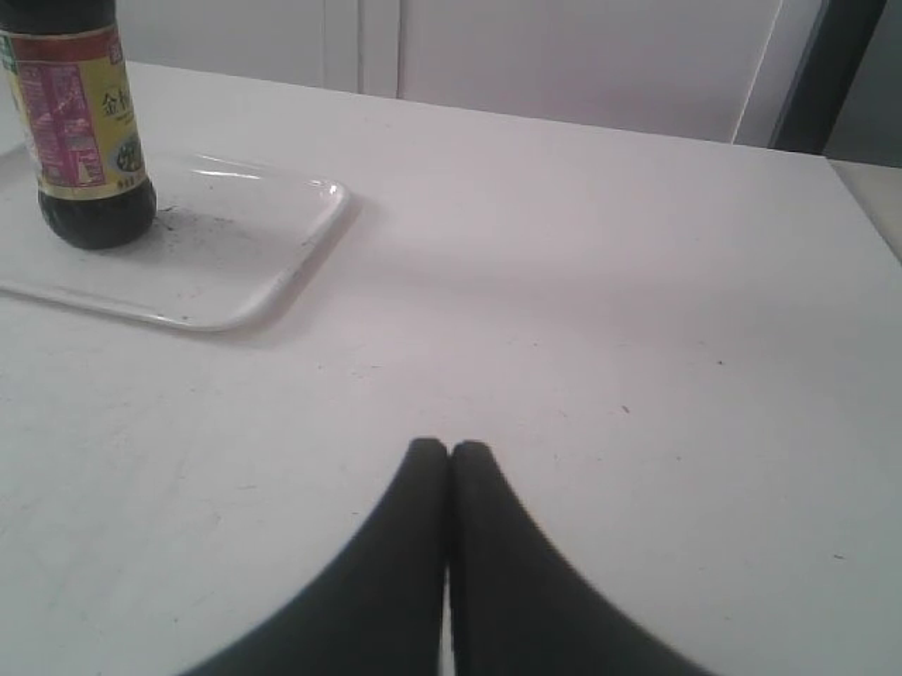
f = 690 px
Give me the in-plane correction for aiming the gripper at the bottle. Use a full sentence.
The gripper is lined up with the bottle once it moves 19.8 cm to the left and 7.2 cm up.
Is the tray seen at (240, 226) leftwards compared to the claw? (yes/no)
yes
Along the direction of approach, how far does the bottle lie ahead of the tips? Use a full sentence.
The remaining forward travel before the fingers are even with the bottle is 29.0 cm.
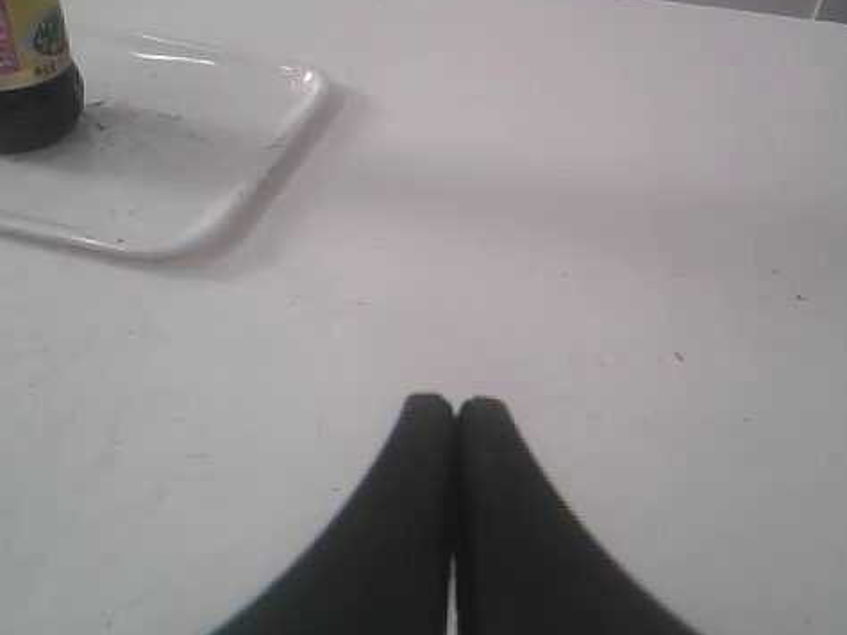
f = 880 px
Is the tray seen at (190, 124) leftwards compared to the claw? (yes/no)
yes
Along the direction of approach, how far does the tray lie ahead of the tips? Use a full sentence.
The remaining forward travel before the fingers are even with the tray is 36.5 cm.
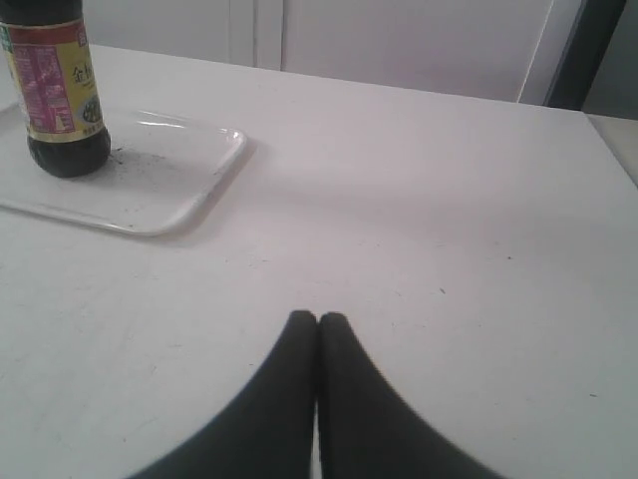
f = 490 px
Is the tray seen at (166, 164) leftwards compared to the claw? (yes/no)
yes
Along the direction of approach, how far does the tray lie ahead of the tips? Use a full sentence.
The remaining forward travel before the fingers are even with the tray is 35.8 cm.
